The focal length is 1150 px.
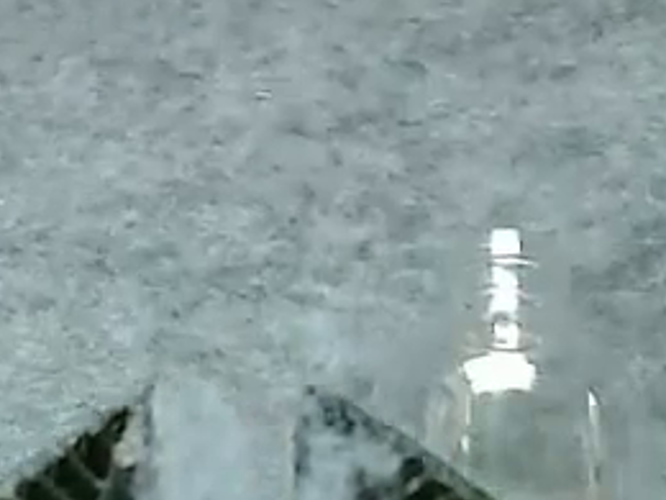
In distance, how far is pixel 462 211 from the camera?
219 mm

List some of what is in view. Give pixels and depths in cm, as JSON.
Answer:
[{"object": "bottle", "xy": [521, 406], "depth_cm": 19.7}]

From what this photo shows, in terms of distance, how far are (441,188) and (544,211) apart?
1.9 centimetres

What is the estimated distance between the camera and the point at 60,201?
0.223m

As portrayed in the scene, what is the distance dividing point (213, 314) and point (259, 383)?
17mm

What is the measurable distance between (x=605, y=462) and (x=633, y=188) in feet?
0.182

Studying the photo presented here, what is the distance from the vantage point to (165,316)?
20.8 cm

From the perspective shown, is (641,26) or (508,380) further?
(641,26)

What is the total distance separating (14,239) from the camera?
0.218 meters

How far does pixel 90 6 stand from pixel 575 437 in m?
0.138

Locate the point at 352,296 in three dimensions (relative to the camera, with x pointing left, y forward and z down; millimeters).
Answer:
(-3, 209, 8)

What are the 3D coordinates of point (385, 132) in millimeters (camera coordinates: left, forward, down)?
(-10, 229, -23)

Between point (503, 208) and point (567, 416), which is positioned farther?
point (503, 208)

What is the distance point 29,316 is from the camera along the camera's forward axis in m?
0.209

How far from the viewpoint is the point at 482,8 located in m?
0.246

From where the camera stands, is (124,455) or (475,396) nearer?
(124,455)

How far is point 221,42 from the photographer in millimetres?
244

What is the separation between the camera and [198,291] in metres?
0.211
